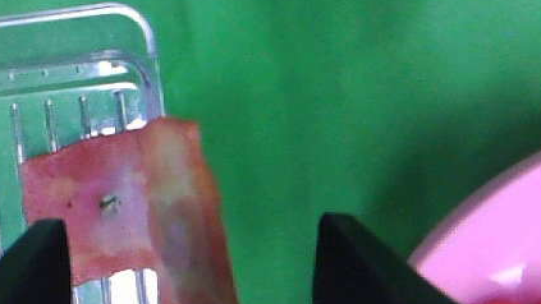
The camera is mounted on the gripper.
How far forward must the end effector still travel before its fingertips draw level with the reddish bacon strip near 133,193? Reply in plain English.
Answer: The approach-axis offset between the TCP and the reddish bacon strip near 133,193 is 71 mm.
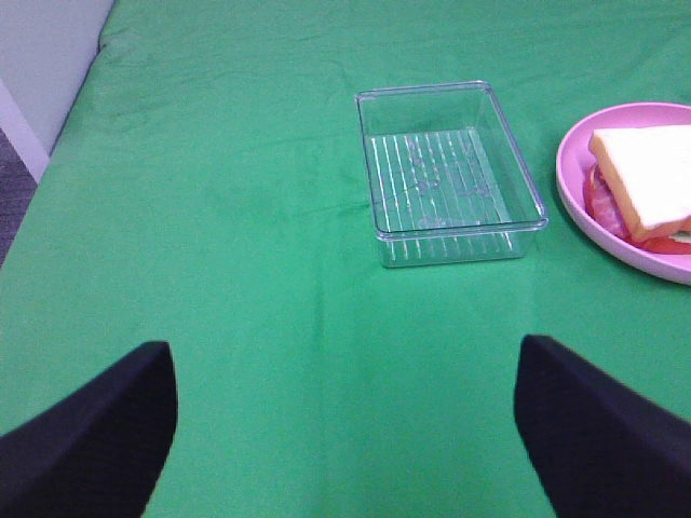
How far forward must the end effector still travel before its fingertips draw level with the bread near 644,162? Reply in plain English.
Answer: The approach-axis offset between the TCP and the bread near 644,162 is 327 mm.
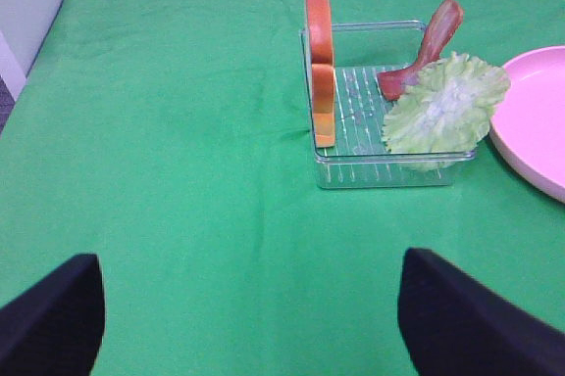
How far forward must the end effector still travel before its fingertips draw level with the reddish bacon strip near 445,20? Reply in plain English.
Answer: The approach-axis offset between the TCP and the reddish bacon strip near 445,20 is 379 mm.
